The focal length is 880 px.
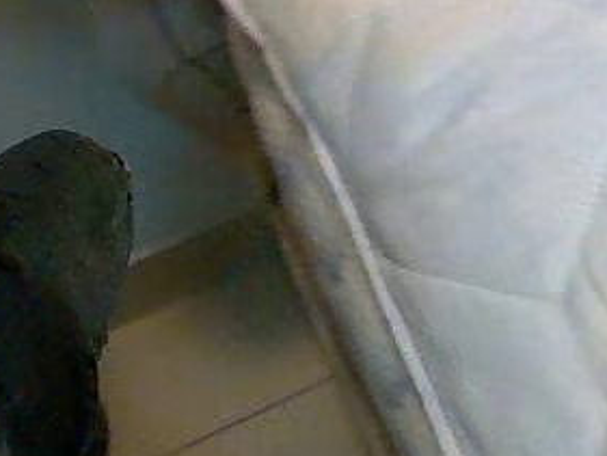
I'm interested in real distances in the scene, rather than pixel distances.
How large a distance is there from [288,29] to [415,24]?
0.06 metres

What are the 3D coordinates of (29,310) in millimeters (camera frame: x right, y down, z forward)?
(-23, 7, 76)

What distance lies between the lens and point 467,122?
0.957ft

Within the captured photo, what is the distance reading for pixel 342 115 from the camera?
12.86 inches

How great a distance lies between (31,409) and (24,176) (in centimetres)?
2.5

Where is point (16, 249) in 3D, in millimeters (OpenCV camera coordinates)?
(-25, 2, 77)

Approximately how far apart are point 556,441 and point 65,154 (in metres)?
0.18

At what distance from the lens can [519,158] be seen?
27.5 cm

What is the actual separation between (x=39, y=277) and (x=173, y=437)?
89.1 centimetres

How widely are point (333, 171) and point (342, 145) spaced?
0.01 meters

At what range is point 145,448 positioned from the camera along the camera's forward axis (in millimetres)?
942

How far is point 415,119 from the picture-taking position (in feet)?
1.00

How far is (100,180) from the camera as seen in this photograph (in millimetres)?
98

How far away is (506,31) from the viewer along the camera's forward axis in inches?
11.81

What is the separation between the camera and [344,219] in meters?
0.32

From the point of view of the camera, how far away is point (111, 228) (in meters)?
0.10

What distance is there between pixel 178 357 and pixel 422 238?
722mm

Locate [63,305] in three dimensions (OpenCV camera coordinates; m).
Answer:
(-0.022, 0.007, 0.082)
